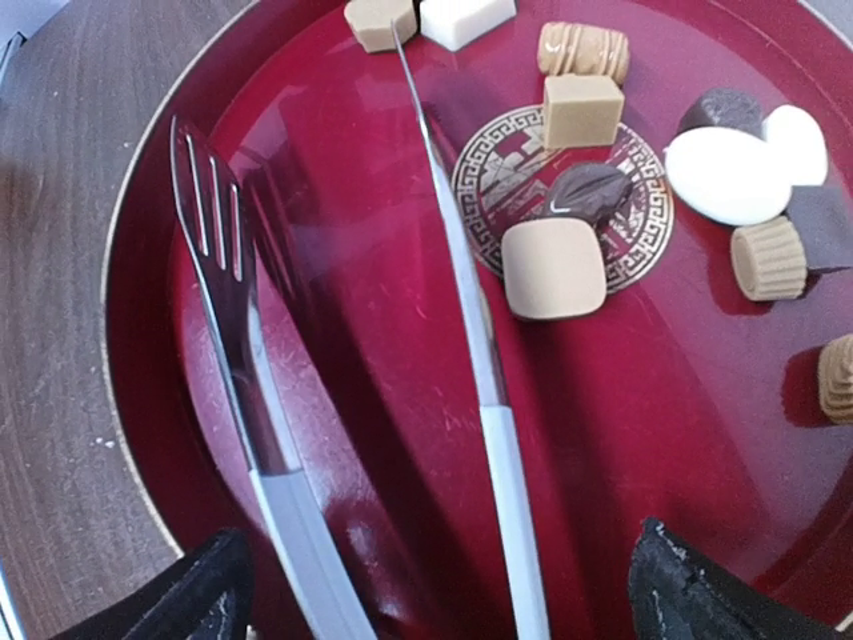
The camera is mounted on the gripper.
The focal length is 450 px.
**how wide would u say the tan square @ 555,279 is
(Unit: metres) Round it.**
0.03 meters.

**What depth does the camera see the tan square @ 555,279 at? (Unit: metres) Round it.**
0.11 meters.

